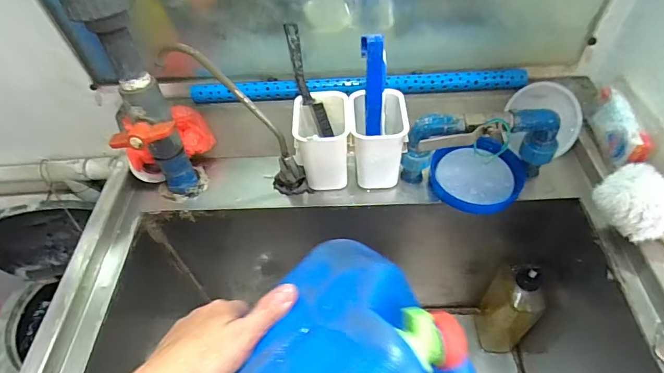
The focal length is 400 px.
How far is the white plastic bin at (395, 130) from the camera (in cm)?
55.1
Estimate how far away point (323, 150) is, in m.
0.514
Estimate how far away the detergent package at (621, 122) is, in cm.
52.5
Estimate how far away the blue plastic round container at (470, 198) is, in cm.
54.9
